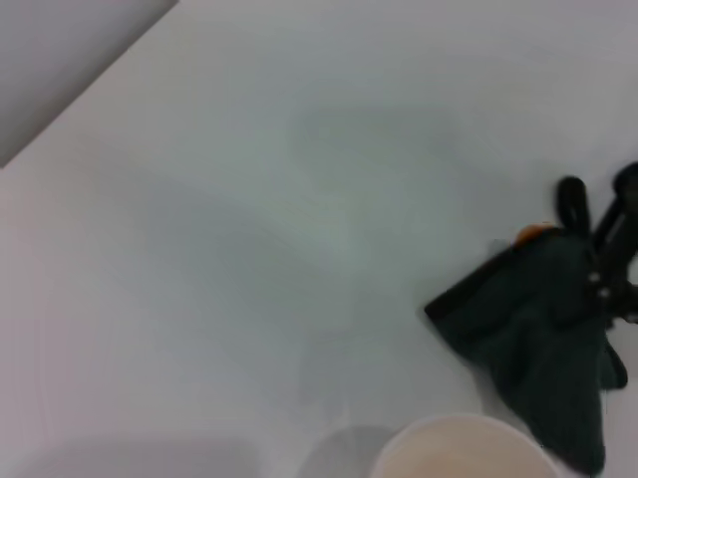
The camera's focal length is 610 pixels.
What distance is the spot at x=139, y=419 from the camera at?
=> 292 mm
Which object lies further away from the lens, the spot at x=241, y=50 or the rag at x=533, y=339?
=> the spot at x=241, y=50
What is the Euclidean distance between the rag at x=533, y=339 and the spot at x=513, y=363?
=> 15 mm
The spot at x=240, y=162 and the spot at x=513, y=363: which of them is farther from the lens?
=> the spot at x=240, y=162
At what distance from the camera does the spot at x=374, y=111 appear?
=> 397 mm
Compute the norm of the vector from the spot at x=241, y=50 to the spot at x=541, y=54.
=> 209 mm
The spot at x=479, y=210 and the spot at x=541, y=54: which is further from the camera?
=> the spot at x=541, y=54
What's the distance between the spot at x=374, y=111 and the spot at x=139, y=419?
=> 235 mm
